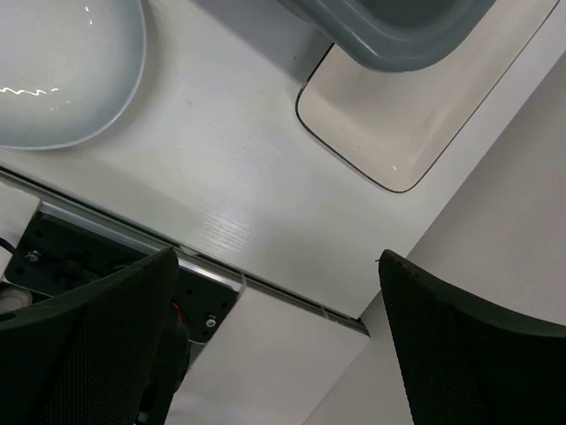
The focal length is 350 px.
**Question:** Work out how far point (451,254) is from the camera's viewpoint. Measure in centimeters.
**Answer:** 40.1 centimeters.

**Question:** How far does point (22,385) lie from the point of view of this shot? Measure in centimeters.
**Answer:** 6.4 centimeters.

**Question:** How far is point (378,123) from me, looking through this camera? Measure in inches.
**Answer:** 13.5 inches.

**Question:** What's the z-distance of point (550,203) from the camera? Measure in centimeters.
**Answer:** 33.4 centimeters.

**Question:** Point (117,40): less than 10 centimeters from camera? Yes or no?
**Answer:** No.

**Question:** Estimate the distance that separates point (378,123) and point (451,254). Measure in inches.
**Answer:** 7.0 inches.

